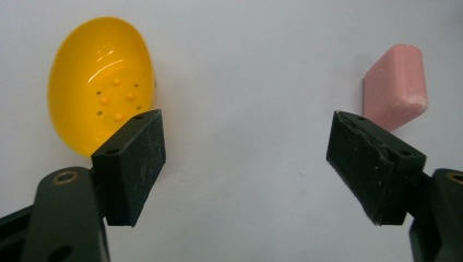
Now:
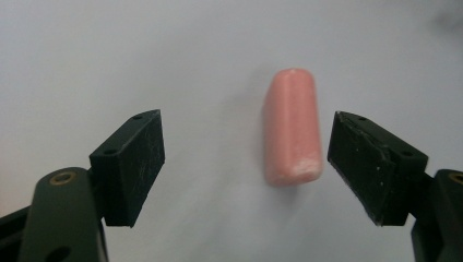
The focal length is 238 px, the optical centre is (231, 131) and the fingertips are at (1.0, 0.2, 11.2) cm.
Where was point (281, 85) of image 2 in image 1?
[396, 53]
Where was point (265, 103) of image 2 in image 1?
[368, 75]
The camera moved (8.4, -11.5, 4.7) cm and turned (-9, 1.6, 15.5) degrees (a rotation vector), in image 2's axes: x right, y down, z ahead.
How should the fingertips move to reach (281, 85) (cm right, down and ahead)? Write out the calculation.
In image 1: (396, 53)
Lens distortion: small
Without the rotation = (396, 53) rotated by (9, -1.6, -15.5) degrees = (366, -33)
Parallax in y = -33 − 85 = -118 px
Pixels from centre = -33 − 131 = -164 px
Depth = (focal length × move down − pixels from centre × move ahead) / parallax = (238 × (-11.5) − (-164) × 4.7) / (-118) = (-2737 − (-770.8)) / (-118) = -1966.2 / (-118) = 16.7 cm
Right of the camera = (x − centre x) × depth / focal length = (281 − 231) × 16.7 / 238 = 3.5 cm
Down from the camera = (y − centre y) × depth / focal length = (85 − 131) × 16.7 / 238 = -3.2 cm
Offset = (right, down, depth) − fingertips = (3.5, -3.2, 16.7) − (1.0, 0.2, 11.2) = (2.5, -3.4, 5.5) cm
Between the fingers? no
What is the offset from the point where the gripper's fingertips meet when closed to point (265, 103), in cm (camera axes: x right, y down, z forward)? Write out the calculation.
In image 1: (368, 75)
Lens distortion: small
Without the rotation = (368, 75) rotated by (9, -1.6, -15.5) degrees = (342, -1)
Parallax in y = -1 − 103 = -104 px
Pixels from centre = -1 − 131 = -132 px
Depth = (focal length × move down − pixels from centre × move ahead) / parallax = (238 × (-11.5) − (-132) × 4.7) / (-104) = (-2737 − (-620.4)) / (-104) = -2116.6 / (-104) = 20.4 cm
Right of the camera = (x − centre x) × depth / focal length = (265 − 231) × 20.4 / 238 = 2.9 cm
Down from the camera = (y − centre y) × depth / focal length = (103 − 131) × 20.4 / 238 = -2.4 cm
Offset = (right, down, depth) − fingertips = (2.9, -2.4, 20.4) − (1.0, 0.2, 11.2) = (1.9, -2.6, 9.2) cm
Between the fingers? no
